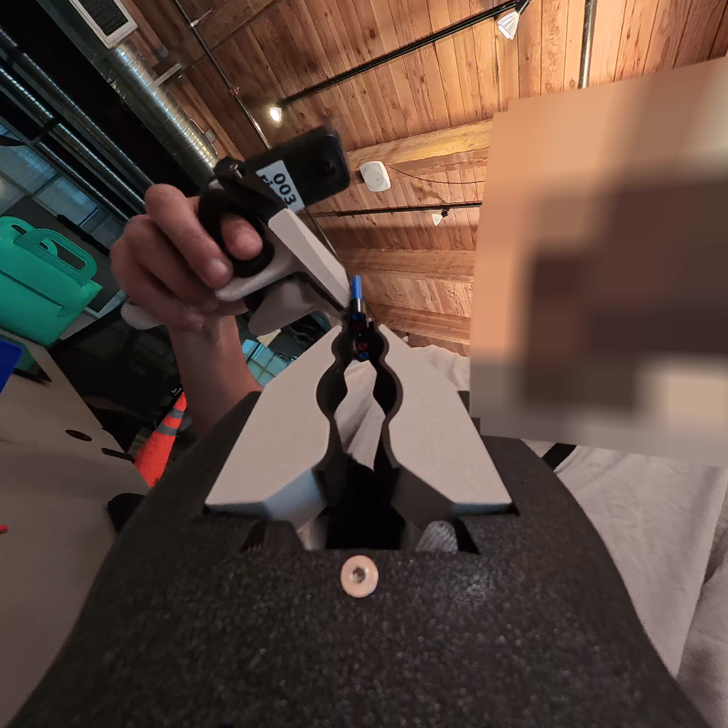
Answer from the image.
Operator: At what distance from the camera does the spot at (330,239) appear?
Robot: About 4484 mm from the camera.
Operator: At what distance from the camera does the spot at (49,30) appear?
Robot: About 3324 mm from the camera.
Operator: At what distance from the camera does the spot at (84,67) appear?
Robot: About 3556 mm from the camera.
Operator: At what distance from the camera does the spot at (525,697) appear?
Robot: About 38 mm from the camera.
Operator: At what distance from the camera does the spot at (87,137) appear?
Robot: About 4019 mm from the camera.
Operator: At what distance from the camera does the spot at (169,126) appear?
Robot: About 2822 mm from the camera.
